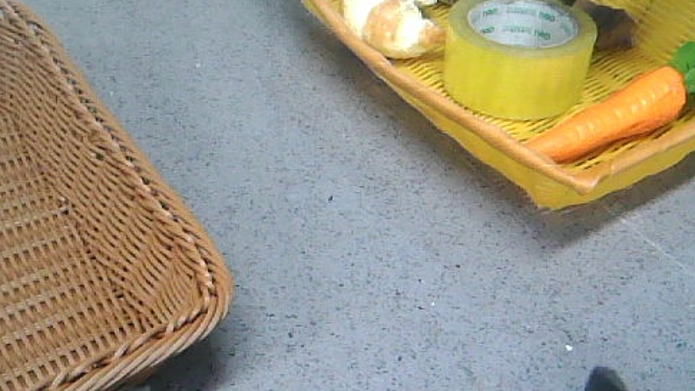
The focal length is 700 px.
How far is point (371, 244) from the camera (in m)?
0.440
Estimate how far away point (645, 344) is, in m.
0.399
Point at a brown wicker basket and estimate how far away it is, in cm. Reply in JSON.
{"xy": [78, 272], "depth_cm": 38.7}
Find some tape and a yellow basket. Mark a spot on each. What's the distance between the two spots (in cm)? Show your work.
Tape: at (532, 78), depth ≈ 49.9 cm
Yellow basket: at (675, 10), depth ≈ 58.5 cm
Offset across the image ≈ 15.7 cm
Depth offset = 58.5 − 49.9 = 8.6 cm
Total distance = √(offset across the image² + depth offset²) = √(15.7² + 8.6²) = 17.9 cm
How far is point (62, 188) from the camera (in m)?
0.422
